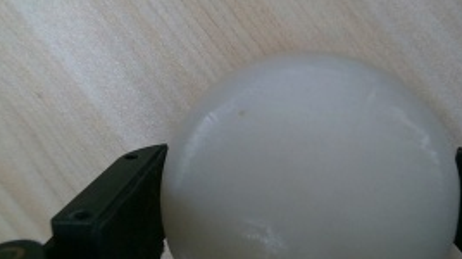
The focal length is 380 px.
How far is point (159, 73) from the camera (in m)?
0.11
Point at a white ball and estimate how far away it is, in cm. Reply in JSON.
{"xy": [309, 194], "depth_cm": 7.2}
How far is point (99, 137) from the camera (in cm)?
11.3
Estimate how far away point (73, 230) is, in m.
0.06
